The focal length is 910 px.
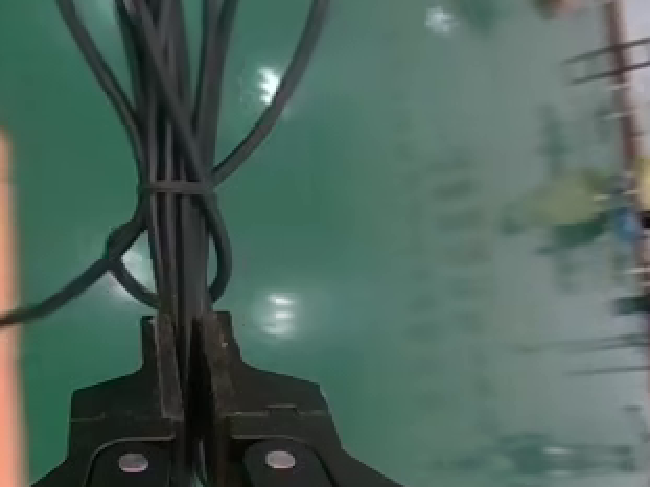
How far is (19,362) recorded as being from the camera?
21.94 inches

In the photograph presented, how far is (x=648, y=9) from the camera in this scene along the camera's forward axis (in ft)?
14.408

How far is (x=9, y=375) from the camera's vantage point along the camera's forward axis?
1.726ft

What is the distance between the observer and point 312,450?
11.7 cm

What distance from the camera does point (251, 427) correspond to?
0.121m
